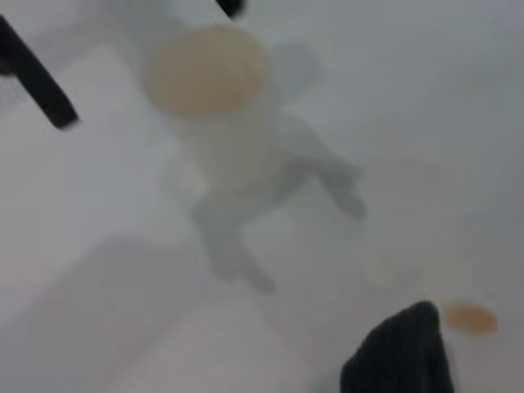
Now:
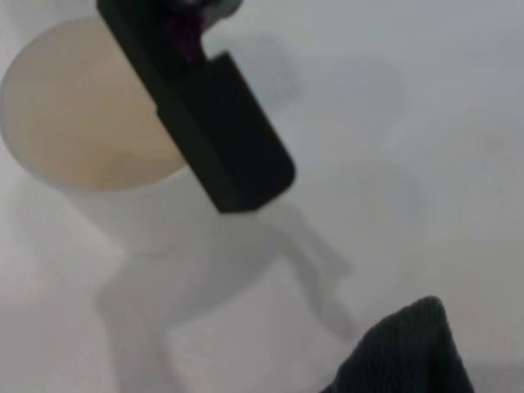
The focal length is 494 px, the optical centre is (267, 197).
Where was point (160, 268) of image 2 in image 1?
[242, 191]
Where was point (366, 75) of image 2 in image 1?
[371, 48]
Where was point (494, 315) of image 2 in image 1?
[495, 185]
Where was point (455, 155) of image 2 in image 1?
[448, 87]
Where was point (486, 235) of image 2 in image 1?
[481, 134]
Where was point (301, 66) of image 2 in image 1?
[322, 52]
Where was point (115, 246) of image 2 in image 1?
[209, 183]
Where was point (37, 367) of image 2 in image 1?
[171, 260]
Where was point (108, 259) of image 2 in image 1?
[206, 192]
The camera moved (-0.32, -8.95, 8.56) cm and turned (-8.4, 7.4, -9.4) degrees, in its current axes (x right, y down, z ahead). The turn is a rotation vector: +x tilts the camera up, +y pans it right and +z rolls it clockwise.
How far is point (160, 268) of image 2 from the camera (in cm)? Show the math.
In image 1: (242, 191)
Lens distortion: small
Corrected for the turn = (242, 191) rotated by (8.4, -7.4, 9.4) degrees = (184, 108)
Disparity in y = 108 − 268 = -160 px
Pixels from centre = 108 − 197 = -89 px
Depth = (focal length × move down − pixels from centre × move ahead) / disparity = (494 × (-8.95) − (-89) × 8.56) / (-160) = (-4421.3 − (-761.84)) / (-160) = -3659.46 / (-160) = 22.9 cm
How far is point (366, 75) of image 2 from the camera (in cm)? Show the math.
In image 1: (371, 48)
Lens distortion: small
Corrected for the turn = (371, 48) rotated by (8.4, -7.4, 9.4) degrees = (339, -16)
Disparity in y = -16 − 75 = -91 px
Pixels from centre = -16 − 197 = -213 px
Depth = (focal length × move down − pixels from centre × move ahead) / disparity = (494 × (-8.95) − (-213) × 8.56) / (-91) = (-4421.3 − (-1823.28)) / (-91) = -2598.02 / (-91) = 28.5 cm
